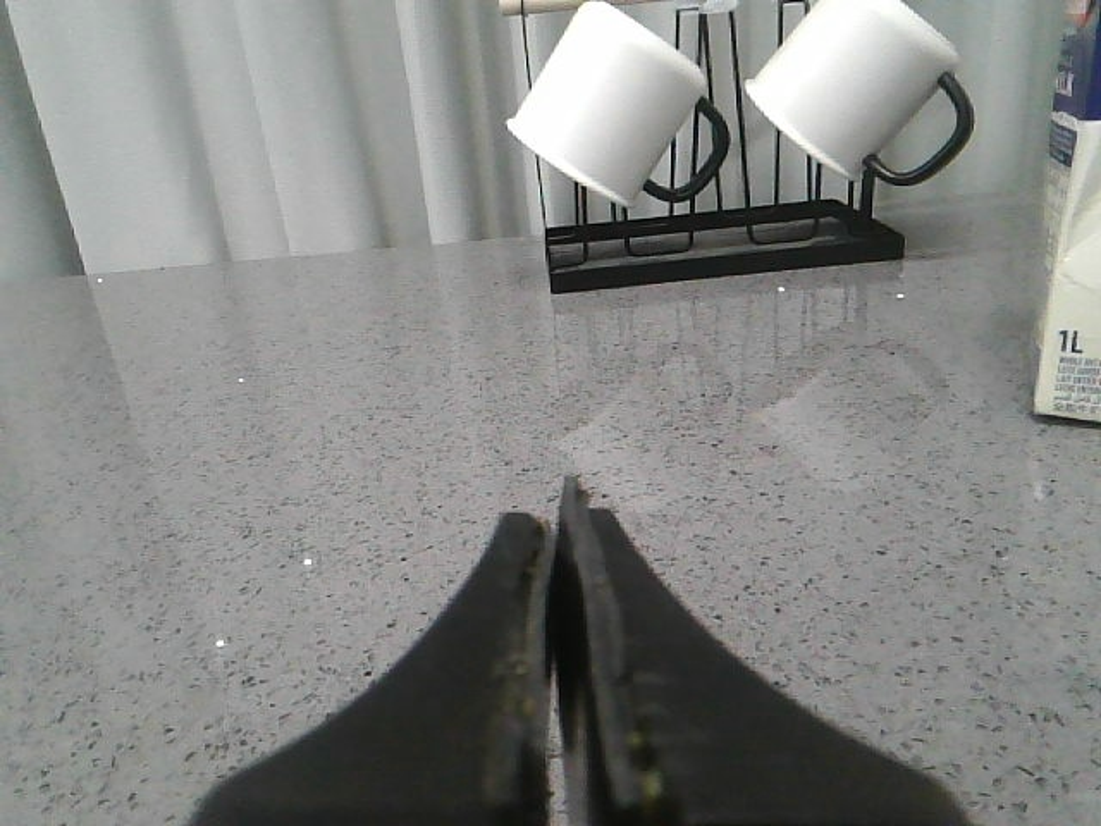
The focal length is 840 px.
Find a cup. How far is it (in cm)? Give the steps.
Position in the image: (613, 93)
Edges: (584, 184), (675, 48)
Apparent span = √((675 − 584)² + (184 − 48)²) = 164 px
True span ≈ 8.7 cm
Distance = focal length × true span ÷ apparent span = 840 × 8.7 ÷ 164 = 44.6 cm
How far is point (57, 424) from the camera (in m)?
0.427
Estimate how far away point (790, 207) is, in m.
0.654
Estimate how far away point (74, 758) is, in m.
0.217
